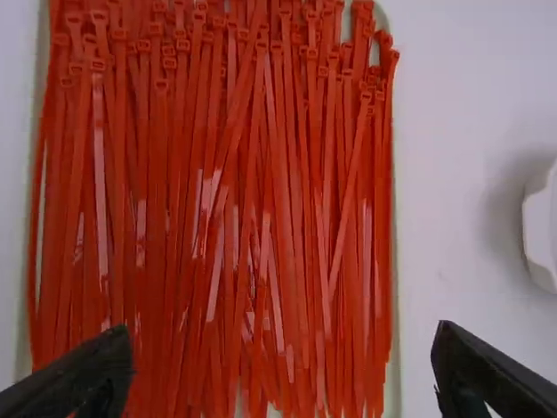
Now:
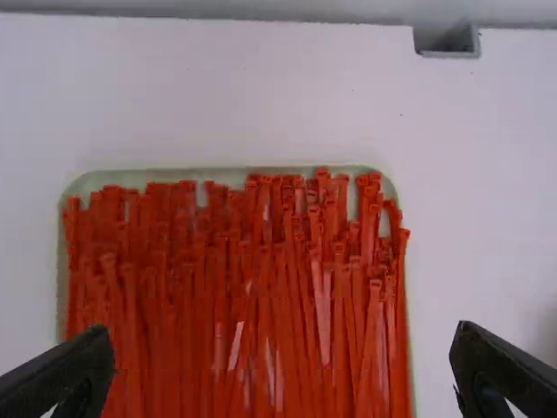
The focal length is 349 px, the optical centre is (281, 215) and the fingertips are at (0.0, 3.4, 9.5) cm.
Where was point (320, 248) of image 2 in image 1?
[315, 54]
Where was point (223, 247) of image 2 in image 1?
[221, 35]
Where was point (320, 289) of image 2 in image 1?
[314, 93]
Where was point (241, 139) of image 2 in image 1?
out of view
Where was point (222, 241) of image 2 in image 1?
[221, 29]
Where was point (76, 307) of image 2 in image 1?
[58, 76]
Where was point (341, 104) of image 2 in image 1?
out of view
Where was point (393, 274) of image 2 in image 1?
[382, 92]
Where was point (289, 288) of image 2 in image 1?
[284, 86]
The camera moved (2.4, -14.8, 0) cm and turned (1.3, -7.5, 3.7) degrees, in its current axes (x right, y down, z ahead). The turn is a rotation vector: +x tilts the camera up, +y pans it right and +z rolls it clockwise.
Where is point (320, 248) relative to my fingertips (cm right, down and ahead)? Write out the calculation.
Same point in image 1: (315, 54)
Lens distortion: small
With the camera's turn undone = (315, 54) rotated by (-1.3, 7.5, -3.7) degrees = (351, 57)
Shift in y = 57 - 248 = -191 px
Pixels from centre = 57 - 215 = -158 px
Depth = (focal length × move down - pixels from centre × move ahead) / shift = (349 × (-14.8) - (-158) × 0) / (-191) = (-5165.2 - 0) / (-191) = -5165.2 / (-191) = 27.0 cm
Right of the camera = (x - centre x) × depth / focal length = (320 - 281) × 27.0 / 349 = 3.0 cm
Down from the camera = (y - centre y) × depth / focal length = (248 - 215) × 27.0 / 349 = 2.6 cm
Offset = (right, down, depth) - fingertips = (3.0, 2.6, 27.0) - (0.0, 3.4, 9.5) = (3.0, -0.8, 17.5) cm
If I closed now, would that point be between the fingertips? no
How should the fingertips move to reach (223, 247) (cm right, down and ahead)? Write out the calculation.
Same point in image 1: (221, 35)
Lens distortion: small
With the camera's turn undone = (221, 35) rotated by (-1.3, 7.5, -3.7) degrees = (257, 50)
Shift in y = 50 - 247 = -197 px
Pixels from centre = 50 - 215 = -165 px
Depth = (focal length × move down - pixels from centre × move ahead) / shift = (349 × (-14.8) - (-165) × 0) / (-197) = (-5165.2 - 0) / (-197) = -5165.2 / (-197) = 26.2 cm
Right of the camera = (x - centre x) × depth / focal length = (223 - 281) × 26.2 / 349 = -4.4 cm
Down from the camera = (y - centre y) × depth / focal length = (247 - 215) × 26.2 / 349 = 2.4 cm
Offset = (right, down, depth) - fingertips = (-4.4, 2.4, 26.2) - (0.0, 3.4, 9.5) = (-4.4, -1.0, 16.7) cm
If I closed now, would that point be between the fingertips? no
